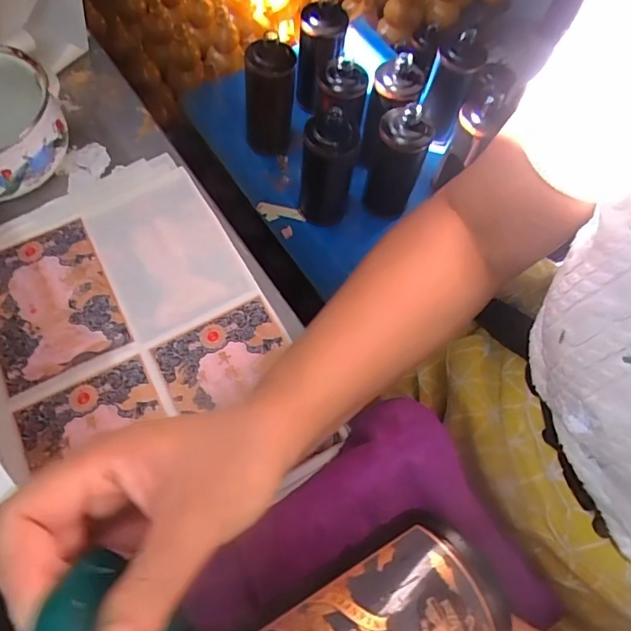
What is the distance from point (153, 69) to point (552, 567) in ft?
3.772

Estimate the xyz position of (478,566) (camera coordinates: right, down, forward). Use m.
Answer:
(0.080, 0.124, 0.243)

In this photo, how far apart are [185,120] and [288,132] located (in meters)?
0.215

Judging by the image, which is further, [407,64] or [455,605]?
[407,64]

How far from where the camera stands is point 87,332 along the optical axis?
1.283 ft

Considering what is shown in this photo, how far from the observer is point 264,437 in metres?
0.233

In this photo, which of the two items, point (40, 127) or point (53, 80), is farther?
point (53, 80)

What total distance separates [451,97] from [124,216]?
0.598 meters

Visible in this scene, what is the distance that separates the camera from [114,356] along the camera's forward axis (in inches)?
15.08

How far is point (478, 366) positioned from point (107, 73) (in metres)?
0.470

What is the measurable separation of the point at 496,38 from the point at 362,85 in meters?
0.692

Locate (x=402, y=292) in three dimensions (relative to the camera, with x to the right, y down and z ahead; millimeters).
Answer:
(54, -14, 305)

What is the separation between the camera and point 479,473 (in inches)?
15.13

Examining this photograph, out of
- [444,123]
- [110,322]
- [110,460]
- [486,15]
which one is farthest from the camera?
[486,15]

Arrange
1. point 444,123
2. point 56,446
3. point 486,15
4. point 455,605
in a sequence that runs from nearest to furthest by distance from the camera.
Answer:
point 455,605 → point 56,446 → point 444,123 → point 486,15

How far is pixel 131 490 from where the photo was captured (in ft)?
0.656

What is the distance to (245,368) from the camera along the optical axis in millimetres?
379

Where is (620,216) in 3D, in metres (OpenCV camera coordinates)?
(0.141, -0.046, 0.229)

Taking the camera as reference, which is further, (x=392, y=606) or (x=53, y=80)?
(x=53, y=80)

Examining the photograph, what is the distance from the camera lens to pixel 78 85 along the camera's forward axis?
20.11 inches

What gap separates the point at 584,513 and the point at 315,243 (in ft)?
1.908

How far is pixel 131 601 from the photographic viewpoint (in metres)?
0.173

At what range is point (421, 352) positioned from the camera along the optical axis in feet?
1.039
